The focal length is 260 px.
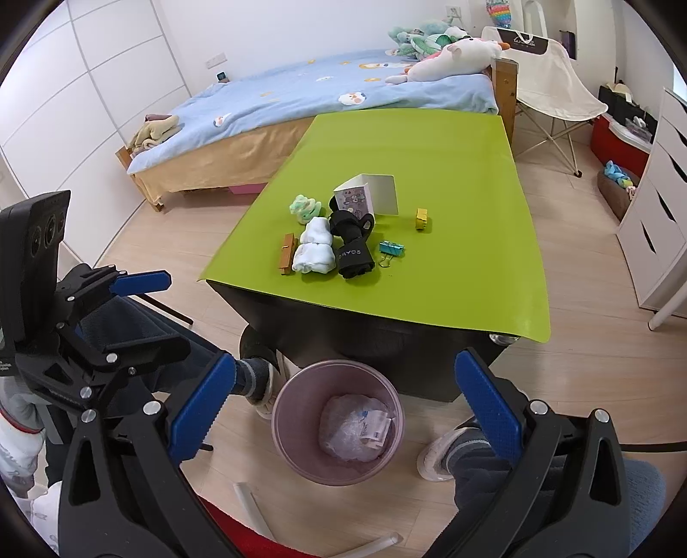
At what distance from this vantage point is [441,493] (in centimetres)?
39.4

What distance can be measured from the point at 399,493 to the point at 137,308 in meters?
0.60

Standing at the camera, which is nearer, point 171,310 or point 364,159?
point 364,159

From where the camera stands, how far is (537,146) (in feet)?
3.33

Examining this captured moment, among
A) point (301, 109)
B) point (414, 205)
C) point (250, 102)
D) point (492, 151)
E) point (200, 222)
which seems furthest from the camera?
point (200, 222)

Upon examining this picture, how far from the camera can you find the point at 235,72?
1.56m

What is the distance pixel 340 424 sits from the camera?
516mm

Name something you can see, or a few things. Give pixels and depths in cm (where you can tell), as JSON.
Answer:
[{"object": "pink bin", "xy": [339, 423], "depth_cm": 51.8}, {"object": "folding chair", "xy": [554, 77]}, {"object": "small open box", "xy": [365, 195], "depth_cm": 29.8}, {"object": "teal binder clip", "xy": [392, 249], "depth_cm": 29.4}, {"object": "green table", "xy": [455, 279], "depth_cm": 26.3}]

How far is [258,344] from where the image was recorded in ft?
2.06

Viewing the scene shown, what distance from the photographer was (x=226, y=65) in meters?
1.50

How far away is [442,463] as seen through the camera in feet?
1.24

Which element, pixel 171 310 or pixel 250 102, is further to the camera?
pixel 250 102

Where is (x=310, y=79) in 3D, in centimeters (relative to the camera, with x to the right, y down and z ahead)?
(-16.1, -98.1, 102.4)

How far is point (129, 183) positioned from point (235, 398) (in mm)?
1975

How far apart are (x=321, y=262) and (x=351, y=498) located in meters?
0.52

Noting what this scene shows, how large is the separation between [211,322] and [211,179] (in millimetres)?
663

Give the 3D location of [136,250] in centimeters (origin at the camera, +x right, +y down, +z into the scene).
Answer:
(-126.9, -17.2, 125.5)

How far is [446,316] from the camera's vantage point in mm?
242
